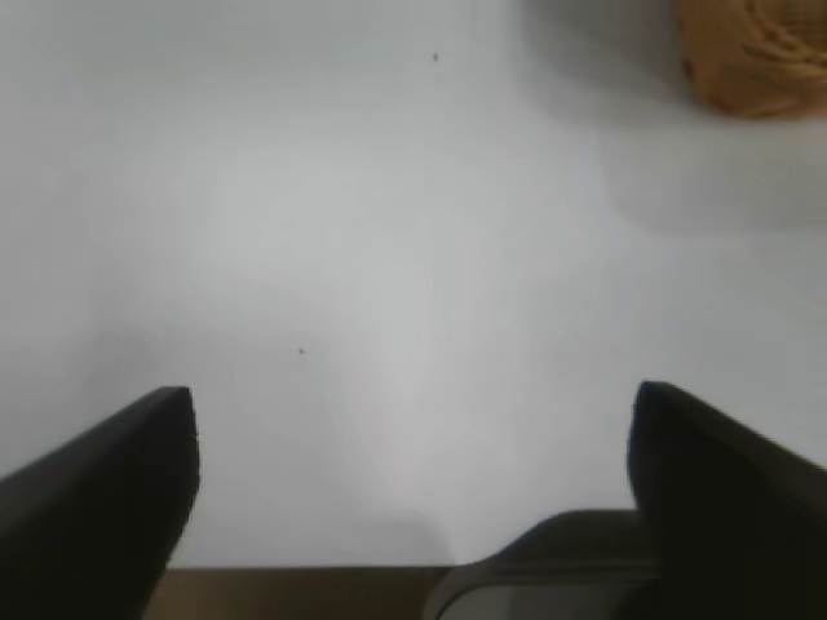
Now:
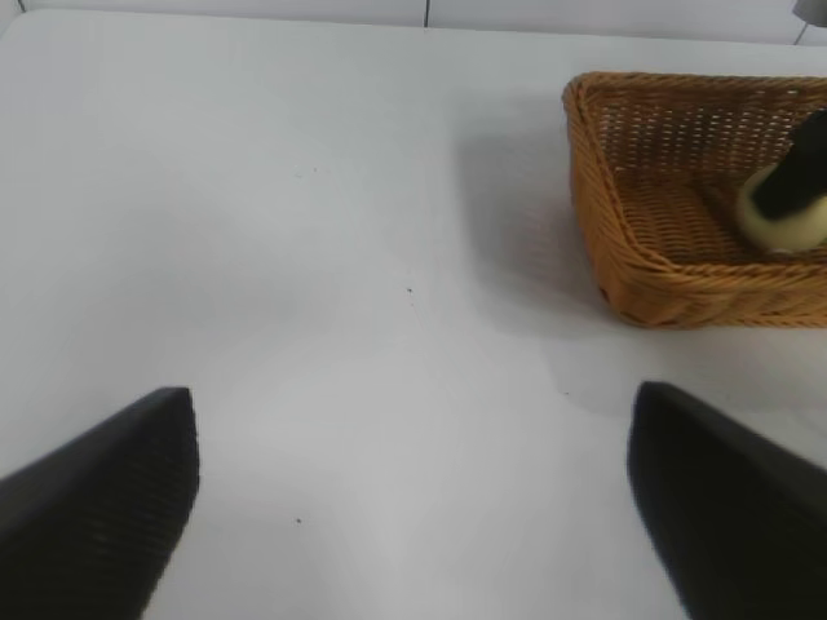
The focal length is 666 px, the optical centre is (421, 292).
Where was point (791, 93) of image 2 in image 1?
out of view
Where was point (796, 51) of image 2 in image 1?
out of view
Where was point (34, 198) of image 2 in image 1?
out of view
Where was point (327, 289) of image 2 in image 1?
[332, 55]
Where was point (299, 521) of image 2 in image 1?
[301, 351]
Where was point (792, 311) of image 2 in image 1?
out of view
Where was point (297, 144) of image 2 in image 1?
out of view
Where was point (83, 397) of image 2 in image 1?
[42, 194]
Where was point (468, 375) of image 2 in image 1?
[506, 177]
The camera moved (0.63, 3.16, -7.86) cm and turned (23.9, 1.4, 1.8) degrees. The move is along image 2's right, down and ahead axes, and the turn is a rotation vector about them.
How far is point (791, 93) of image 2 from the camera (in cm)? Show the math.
Same point in image 1: out of view, so can't triangulate
Estimated depth ≈ 50.7 cm
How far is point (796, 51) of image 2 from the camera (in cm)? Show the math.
Same point in image 1: out of view, so can't triangulate
Estimated depth ≈ 70.2 cm
